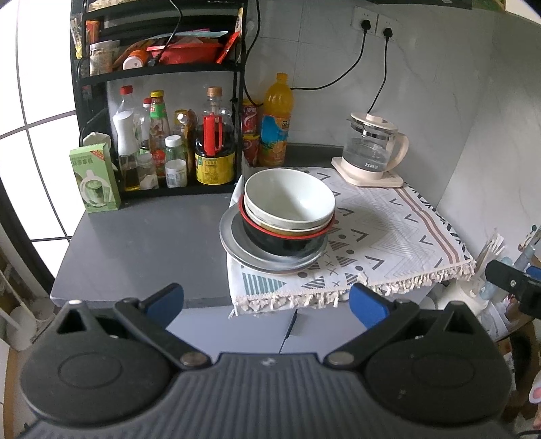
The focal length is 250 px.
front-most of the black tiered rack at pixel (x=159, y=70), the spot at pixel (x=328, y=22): black tiered rack at pixel (x=159, y=70)
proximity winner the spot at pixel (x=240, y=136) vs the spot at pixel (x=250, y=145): spot at pixel (x=240, y=136)
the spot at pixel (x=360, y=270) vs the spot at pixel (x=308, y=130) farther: spot at pixel (x=308, y=130)
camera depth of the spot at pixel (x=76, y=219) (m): 0.809
